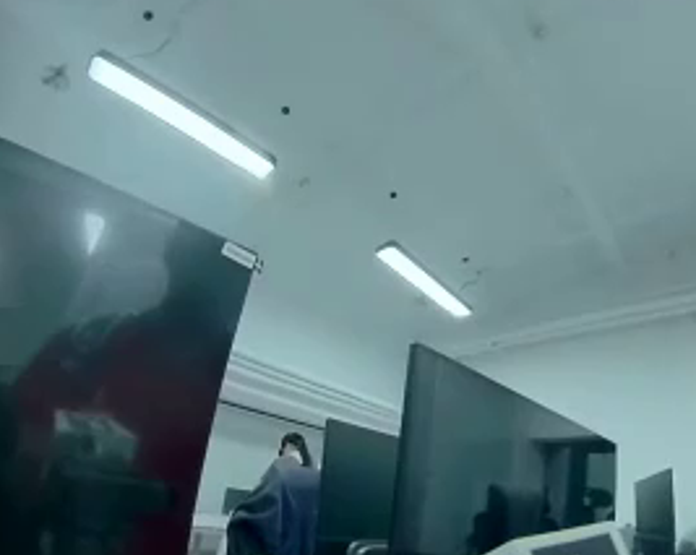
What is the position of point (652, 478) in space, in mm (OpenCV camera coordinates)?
(1118, 688, 1048)

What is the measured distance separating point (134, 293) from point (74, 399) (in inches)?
2.69

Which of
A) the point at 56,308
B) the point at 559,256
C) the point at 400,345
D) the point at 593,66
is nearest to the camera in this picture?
the point at 56,308

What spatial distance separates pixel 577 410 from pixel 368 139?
3.095m

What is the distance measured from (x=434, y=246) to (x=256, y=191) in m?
1.707

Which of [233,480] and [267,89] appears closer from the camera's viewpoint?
[267,89]

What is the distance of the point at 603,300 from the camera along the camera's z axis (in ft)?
11.750

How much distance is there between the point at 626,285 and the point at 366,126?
293.7cm

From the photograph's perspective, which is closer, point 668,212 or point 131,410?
point 131,410

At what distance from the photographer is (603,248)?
3.326 meters

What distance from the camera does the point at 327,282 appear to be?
443.2 centimetres

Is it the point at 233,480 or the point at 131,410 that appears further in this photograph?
the point at 233,480

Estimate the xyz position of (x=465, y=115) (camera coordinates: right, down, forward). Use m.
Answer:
(0.789, -1.160, 2.695)

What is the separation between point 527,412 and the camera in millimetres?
453

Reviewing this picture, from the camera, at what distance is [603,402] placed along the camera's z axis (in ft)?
10.210

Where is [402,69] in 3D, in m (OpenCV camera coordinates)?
(0.323, -1.367, 2.508)

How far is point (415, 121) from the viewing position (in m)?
2.807

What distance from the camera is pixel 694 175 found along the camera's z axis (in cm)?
246.9

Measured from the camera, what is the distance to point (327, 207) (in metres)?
3.589

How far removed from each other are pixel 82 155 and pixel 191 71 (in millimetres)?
1324

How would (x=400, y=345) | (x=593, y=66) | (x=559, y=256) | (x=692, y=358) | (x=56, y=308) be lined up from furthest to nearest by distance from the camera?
(x=400, y=345) > (x=559, y=256) > (x=692, y=358) > (x=593, y=66) > (x=56, y=308)

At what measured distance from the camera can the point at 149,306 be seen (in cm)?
22.5

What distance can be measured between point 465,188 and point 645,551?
9.309 feet
